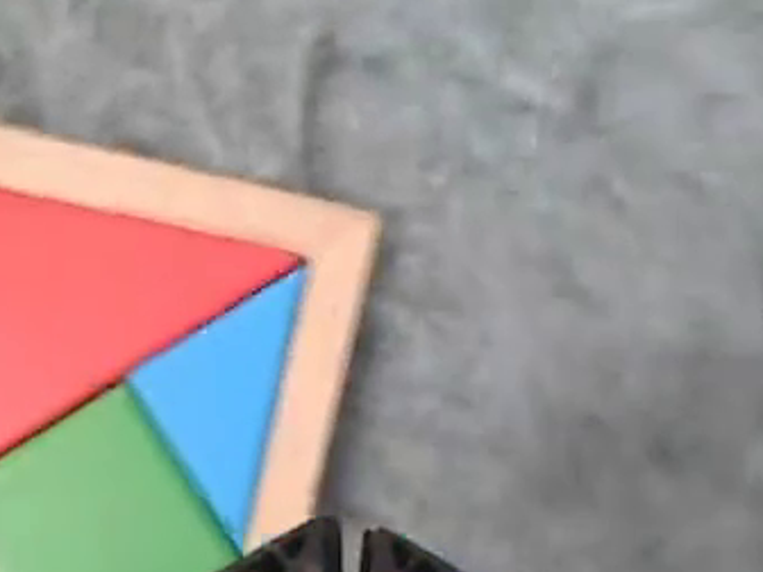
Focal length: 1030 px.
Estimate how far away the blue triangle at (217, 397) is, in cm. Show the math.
Actual size ≈ 2.5 cm
Endpoints: (128, 377), (274, 410)
Apparent size = sqrt((274 - 128)^2 + (410 - 377)^2) = 150 px
Depth = focal length * actual size / apparent size = 1030 * 2.5 / 150 = 17.2 cm
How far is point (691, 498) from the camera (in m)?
0.185
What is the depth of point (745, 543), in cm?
18.5
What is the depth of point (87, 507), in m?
0.174
